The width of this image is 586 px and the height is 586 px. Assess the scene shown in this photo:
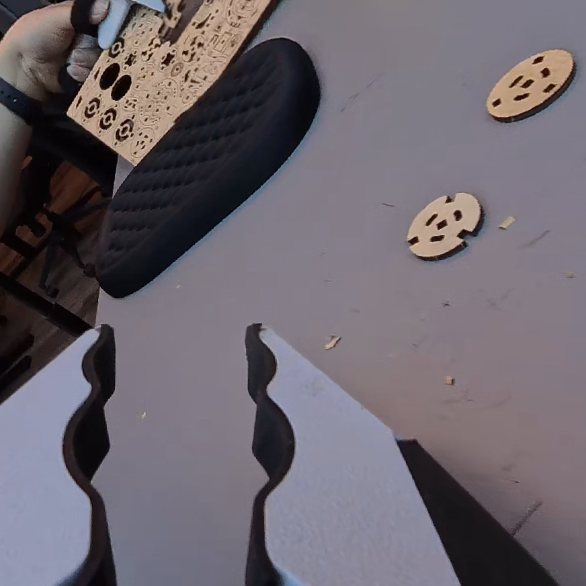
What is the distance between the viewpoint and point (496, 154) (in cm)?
20.8

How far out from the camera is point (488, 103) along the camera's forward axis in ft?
0.728

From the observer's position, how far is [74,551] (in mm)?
65

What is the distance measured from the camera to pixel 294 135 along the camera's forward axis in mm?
301

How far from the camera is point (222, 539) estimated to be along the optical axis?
181mm

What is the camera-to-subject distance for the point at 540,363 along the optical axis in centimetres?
15.4

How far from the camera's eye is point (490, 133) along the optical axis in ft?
0.710

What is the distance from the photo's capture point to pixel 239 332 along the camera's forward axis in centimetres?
24.5

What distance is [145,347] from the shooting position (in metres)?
0.294
